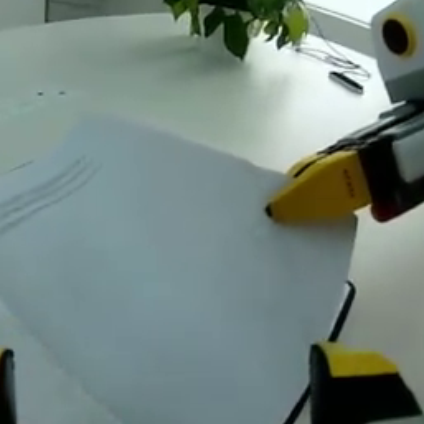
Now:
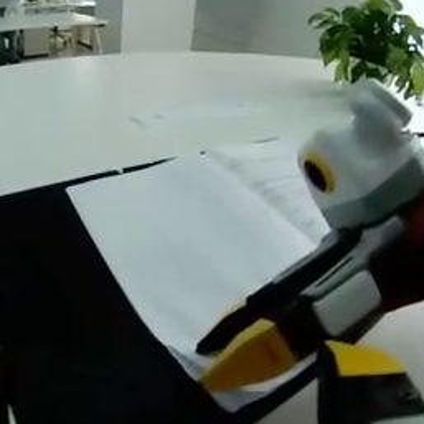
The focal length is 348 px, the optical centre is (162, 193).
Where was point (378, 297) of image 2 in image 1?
moved
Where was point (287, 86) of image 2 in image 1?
[123, 52]
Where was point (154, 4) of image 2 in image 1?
out of view
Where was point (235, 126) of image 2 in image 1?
[19, 132]
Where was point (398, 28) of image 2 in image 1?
out of view
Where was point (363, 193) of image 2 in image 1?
moved
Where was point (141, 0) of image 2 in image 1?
out of view
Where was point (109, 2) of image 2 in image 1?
out of view
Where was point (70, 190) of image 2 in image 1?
out of view
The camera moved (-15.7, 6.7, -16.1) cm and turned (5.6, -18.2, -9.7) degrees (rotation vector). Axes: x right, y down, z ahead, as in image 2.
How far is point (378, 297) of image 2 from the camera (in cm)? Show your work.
Same point in image 1: it moved, so can't triangulate
Depth by eye ≈ 14.9 cm
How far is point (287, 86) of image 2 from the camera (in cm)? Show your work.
Same point in image 1: (123, 52)
Lens distortion: too large to triangulate
Depth by eye ≈ 90.3 cm
